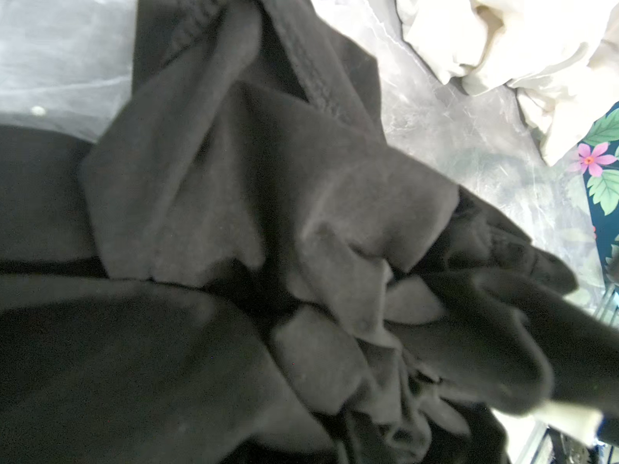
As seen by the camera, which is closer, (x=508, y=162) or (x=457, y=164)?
(x=457, y=164)

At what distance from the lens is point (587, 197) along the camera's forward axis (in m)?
0.481

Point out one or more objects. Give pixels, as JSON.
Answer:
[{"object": "black cloth", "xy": [224, 201]}]

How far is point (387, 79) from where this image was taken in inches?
7.59

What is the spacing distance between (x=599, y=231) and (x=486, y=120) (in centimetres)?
45.9

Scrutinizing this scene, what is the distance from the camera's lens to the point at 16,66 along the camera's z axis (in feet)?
0.272

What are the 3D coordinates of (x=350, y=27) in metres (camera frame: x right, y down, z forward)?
(0.027, -0.128, 0.176)

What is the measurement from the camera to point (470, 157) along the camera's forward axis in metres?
0.254

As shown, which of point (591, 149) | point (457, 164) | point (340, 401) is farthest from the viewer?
point (591, 149)

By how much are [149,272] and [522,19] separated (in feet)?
0.822

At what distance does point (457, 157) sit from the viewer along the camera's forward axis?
9.47 inches

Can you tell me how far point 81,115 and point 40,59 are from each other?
0.78 inches

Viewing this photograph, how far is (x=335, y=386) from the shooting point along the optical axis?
0.065 m

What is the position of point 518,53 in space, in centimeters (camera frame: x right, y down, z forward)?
(15.3, -12.3, 19.9)

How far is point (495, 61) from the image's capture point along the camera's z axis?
19.6 cm

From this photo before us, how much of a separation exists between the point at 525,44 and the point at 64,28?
0.269m

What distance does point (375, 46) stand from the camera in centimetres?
18.9

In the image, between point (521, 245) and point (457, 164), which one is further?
point (457, 164)
